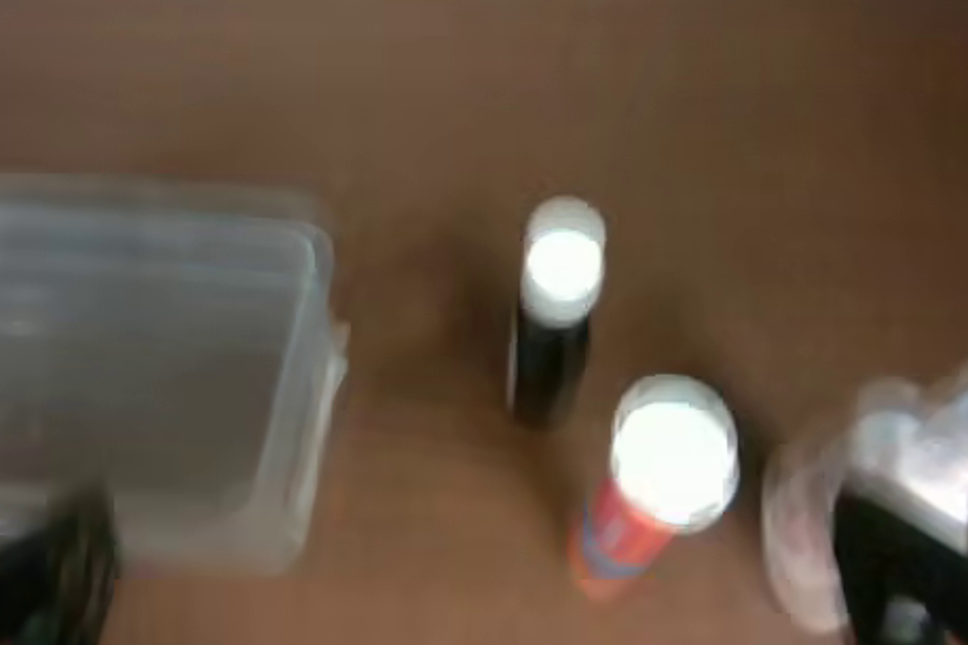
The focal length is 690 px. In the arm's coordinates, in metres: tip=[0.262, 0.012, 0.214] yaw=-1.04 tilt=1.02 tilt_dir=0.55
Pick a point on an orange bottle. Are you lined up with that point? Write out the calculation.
Orange bottle: pixel (664, 462)
Going straight down, the gripper lands: below the picture
Offset right in the picture ≈ 0.059 m
Offset up in the picture ≈ 0.042 m
Picture right, in the arm's axes = (cos(yaw), sin(yaw)) = (cos(-1.04), sin(-1.04)) = (0.506, -0.862)
Picture up, in the arm's axes = (-sin(yaw), cos(yaw)) = (0.862, 0.506)
Move = offset right × picture right + offset up × picture up = 0.059 × (0.506, -0.862) + 0.042 × (0.862, 0.506) = (0.066, -0.030) m
Goal = tip + move = (0.262, 0.012) + (0.066, -0.030) = (0.328, -0.018) m
Distance to move = √(0.066² + (-0.030)²) = 0.072 m
Lined up (within 0.02 m)? 0.072 ≥ 0.02, so no
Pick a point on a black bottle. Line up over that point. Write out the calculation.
Black bottle: pixel (556, 335)
Going straight down, the gripper lands: below the picture
Offset right in the picture ≈ 0.039 m
Offset up in the picture ≈ 0.108 m
Picture right, in the arm's axes = (cos(yaw), sin(yaw)) = (cos(-1.04), sin(-1.04)) = (0.506, -0.862)
Picture up, in the arm's axes = (-sin(yaw), cos(yaw)) = (0.862, 0.506)
Move = offset right × picture right + offset up × picture up = 0.039 × (0.506, -0.862) + 0.108 × (0.862, 0.506) = (0.113, 0.021) m
Goal = tip + move = (0.262, 0.012) + (0.113, 0.021) = (0.375, 0.033) m
Distance to move = √(0.113² + 0.021²) = 0.115 m
Lined up before the move (within 0.02 m)? 0.115 ≥ 0.02, so no
